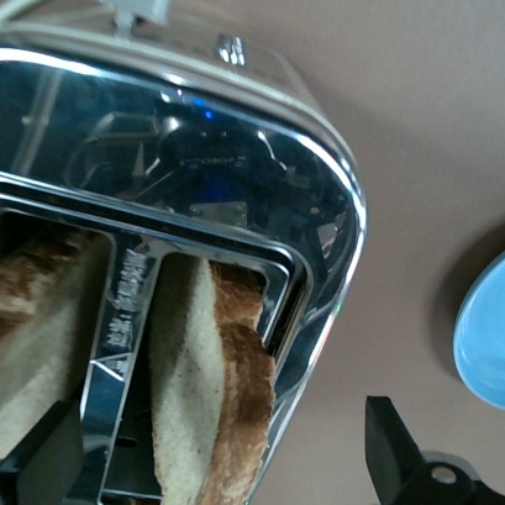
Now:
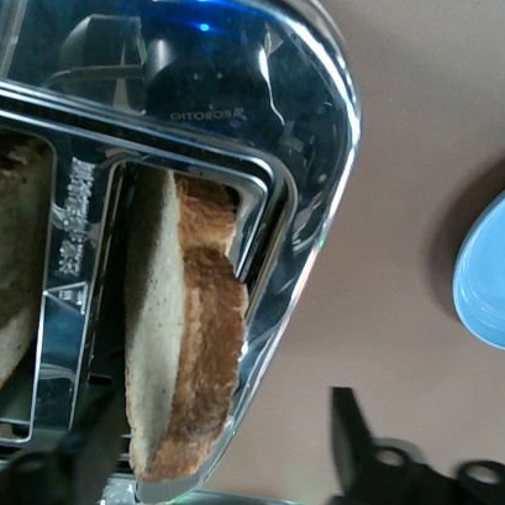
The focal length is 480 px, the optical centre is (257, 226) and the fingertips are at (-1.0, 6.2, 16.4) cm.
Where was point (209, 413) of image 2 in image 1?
[242, 471]
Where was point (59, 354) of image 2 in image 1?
[100, 418]
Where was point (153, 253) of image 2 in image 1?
[183, 324]
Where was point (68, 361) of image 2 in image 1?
[106, 424]
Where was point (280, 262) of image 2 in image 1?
[300, 335]
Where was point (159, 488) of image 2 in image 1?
out of view
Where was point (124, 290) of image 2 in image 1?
[149, 356]
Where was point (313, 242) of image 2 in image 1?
[326, 316]
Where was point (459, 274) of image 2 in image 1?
[459, 336]
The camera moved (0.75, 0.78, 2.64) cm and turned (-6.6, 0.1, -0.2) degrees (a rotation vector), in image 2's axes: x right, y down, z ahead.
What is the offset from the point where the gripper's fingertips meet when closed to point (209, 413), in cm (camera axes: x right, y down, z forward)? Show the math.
Same point in image 1: (242, 471)
Lens distortion: small
Corrected for the turn = (242, 471) rotated by (6.6, -0.1, 0.2) degrees = (241, 405)
Disparity in x = 241 − 209 = 32 px
Pixels from centre = 241 − 257 = -16 px
Depth = (focal length × move right − pixels from centre × move ahead) ÷ disparity = (480 × 0.75 − (-16) × 2.64) ÷ 32 = (360 − (-42.24)) ÷ 32 = 402.24 ÷ 32 = 12.6 cm
Right of the camera = (x − centre x) × depth ÷ focal length = (209 − 257) × 12.6 ÷ 480 = -1.3 cm
Down from the camera = (y − centre y) × depth ÷ focal length = (413 − 226) × 12.6 ÷ 480 = 4.9 cm
Offset = (right, down, depth) − fingertips = (-1.3, 4.9, 12.6) − (-1.0, 6.2, 16.4) = (-0.3, -1.3, -3.8) cm
Between the fingers? maybe
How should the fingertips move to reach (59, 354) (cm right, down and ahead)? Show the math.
Same point in image 1: (100, 418)
Lens distortion: small
Corrected for the turn = (100, 418) rotated by (6.6, -0.1, 0.2) degrees = (104, 356)
Disparity in x = 104 − 59 = 45 px
Pixels from centre = 104 − 257 = -153 px
Depth = (focal length × move right − pixels from centre × move ahead) ÷ disparity = (480 × 0.75 − (-153) × 2.64) ÷ 45 = (360 − (-403.92)) ÷ 45 = 763.92 ÷ 45 = 17.0 cm
Right of the camera = (x − centre x) × depth ÷ focal length = (59 − 257) × 17.0 ÷ 480 = -7.0 cm
Down from the camera = (y − centre y) × depth ÷ focal length = (354 − 226) × 17.0 ÷ 480 = 4.5 cm
Offset = (right, down, depth) − fingertips = (-7.0, 4.5, 17.0) − (-1.0, 6.2, 16.4) = (-6.0, -1.7, 0.6) cm
Between the fingers? no
